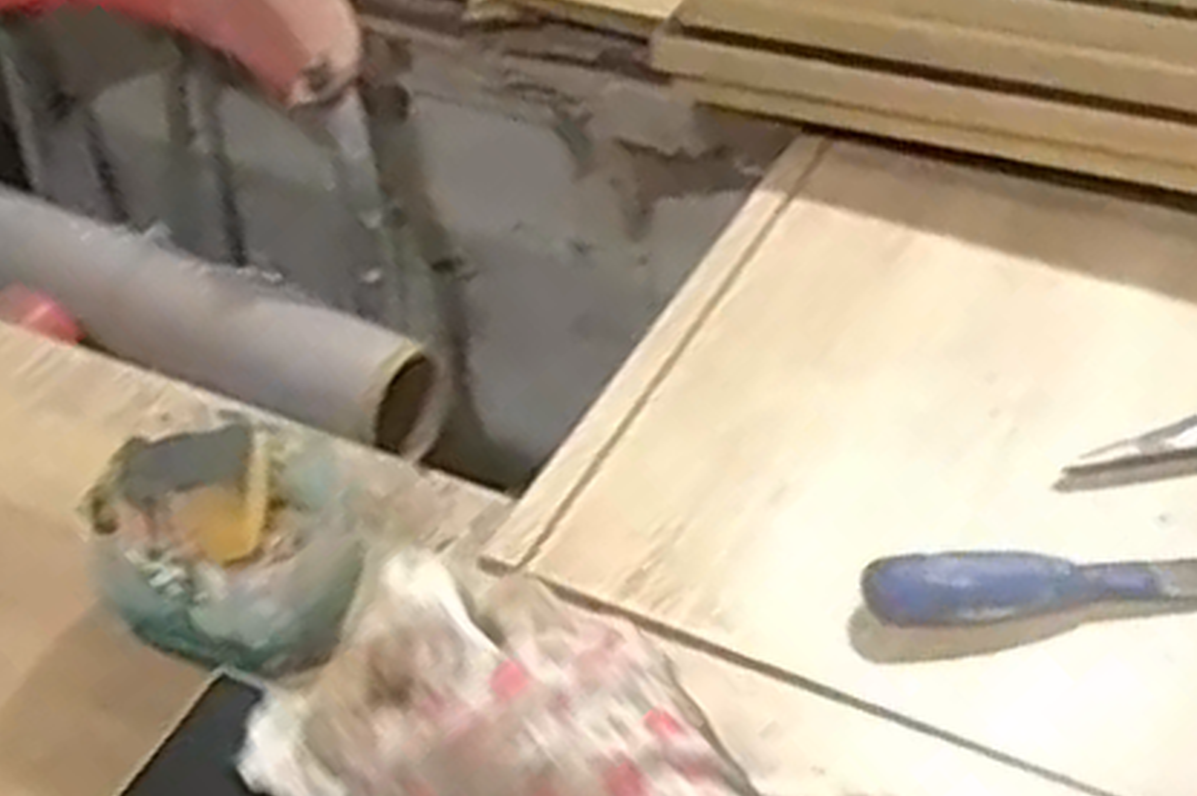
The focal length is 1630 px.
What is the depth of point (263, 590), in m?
0.592
